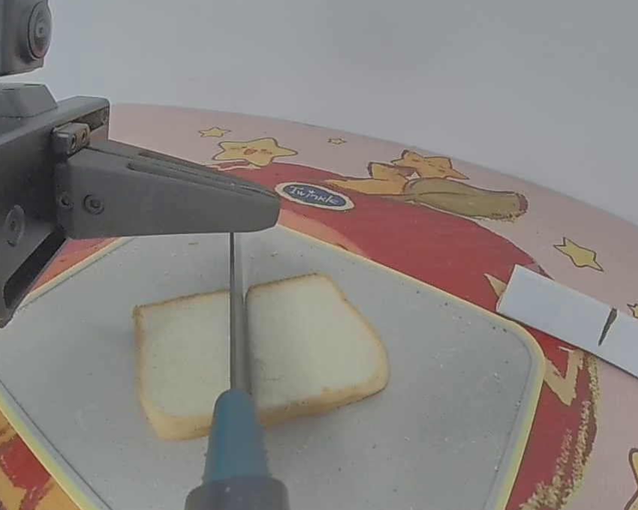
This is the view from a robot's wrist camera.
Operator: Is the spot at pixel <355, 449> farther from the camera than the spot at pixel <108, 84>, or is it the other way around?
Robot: Out of the spot at pixel <355, 449> and the spot at pixel <108, 84>, the one further from the camera is the spot at pixel <108, 84>.
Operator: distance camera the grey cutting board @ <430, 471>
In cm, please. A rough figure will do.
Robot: The grey cutting board @ <430, 471> is at a depth of 13 cm.
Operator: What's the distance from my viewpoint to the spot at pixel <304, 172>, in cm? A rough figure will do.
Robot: Measured from the camera, the spot at pixel <304, 172> is 36 cm away.
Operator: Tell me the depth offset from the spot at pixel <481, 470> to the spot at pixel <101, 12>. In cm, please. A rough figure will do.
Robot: Relative to the camera, the spot at pixel <101, 12> is deeper than the spot at pixel <481, 470> by 38 cm.
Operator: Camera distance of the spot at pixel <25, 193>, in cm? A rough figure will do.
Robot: The spot at pixel <25, 193> appears at a camera distance of 9 cm.
